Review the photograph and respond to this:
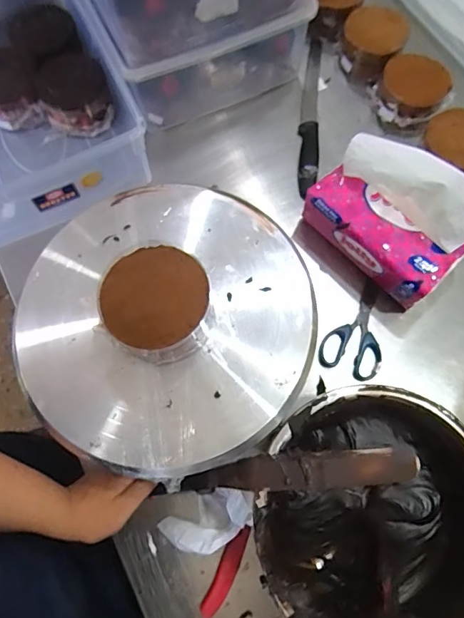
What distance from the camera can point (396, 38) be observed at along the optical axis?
63.3cm

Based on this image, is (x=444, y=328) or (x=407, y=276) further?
(x=444, y=328)

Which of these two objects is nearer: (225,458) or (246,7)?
(225,458)

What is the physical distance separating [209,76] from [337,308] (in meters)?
0.366

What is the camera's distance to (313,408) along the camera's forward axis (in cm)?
45.2

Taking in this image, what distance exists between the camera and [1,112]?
61.5 cm

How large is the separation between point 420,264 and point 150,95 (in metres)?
0.420

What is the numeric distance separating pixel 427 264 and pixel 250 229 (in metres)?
0.206

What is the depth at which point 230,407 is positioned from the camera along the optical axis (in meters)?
0.417

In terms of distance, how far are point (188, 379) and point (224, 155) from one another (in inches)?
14.59

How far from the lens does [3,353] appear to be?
4.168 feet

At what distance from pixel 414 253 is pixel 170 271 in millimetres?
282

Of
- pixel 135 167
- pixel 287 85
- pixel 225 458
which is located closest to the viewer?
pixel 225 458

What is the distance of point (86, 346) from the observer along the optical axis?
0.436m

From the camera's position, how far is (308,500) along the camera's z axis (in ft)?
1.632

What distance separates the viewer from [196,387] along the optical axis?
0.422 metres

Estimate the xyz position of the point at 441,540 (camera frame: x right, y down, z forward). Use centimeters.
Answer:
(21.7, 23.9, 47.4)

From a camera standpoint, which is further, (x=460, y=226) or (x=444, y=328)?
(x=444, y=328)

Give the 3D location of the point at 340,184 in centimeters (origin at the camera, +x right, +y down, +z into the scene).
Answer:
(13.1, -15.1, 52.8)

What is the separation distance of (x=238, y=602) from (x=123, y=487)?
0.178m

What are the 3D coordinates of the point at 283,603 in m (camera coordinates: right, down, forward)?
(0.045, 0.255, 0.405)

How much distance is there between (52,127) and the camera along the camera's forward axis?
63.0 centimetres

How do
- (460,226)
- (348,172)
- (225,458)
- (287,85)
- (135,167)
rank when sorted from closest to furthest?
(225,458) → (460,226) → (348,172) → (135,167) → (287,85)
